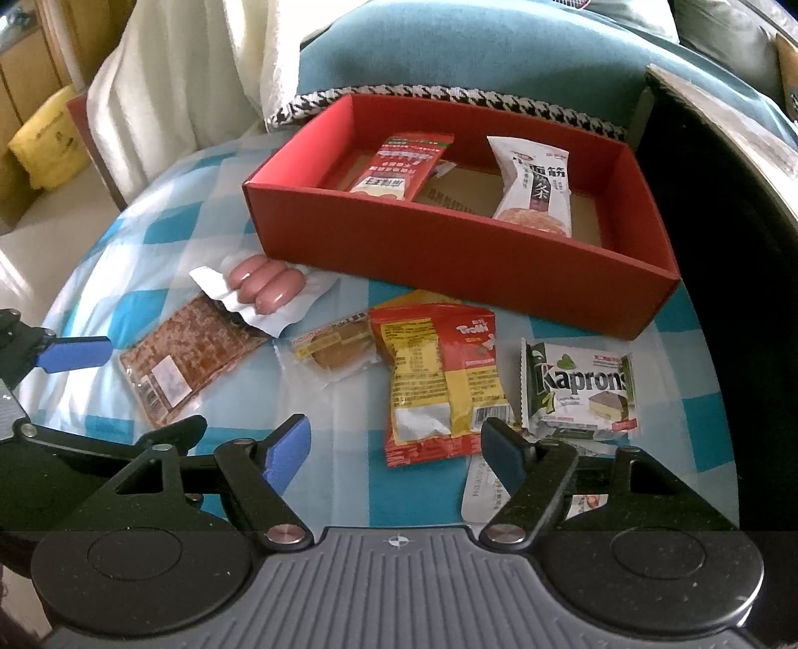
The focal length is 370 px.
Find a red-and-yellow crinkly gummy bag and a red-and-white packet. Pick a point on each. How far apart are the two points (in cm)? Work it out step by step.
Red-and-yellow crinkly gummy bag: pixel (439, 380), depth ≈ 20.2 cm
Red-and-white packet: pixel (404, 164), depth ≈ 28.3 cm
Offset in the image plane ≈ 16.6 cm
Depth offset = 28.3 − 20.2 = 8.1 cm
Total distance = √(offset in the image plane² + depth offset²) = √(16.6² + 8.1²) = 18.5 cm
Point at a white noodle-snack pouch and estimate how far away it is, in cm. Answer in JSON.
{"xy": [535, 184], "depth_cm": 24.3}
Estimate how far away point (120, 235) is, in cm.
29.7
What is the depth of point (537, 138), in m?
0.296
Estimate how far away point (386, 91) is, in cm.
30.7
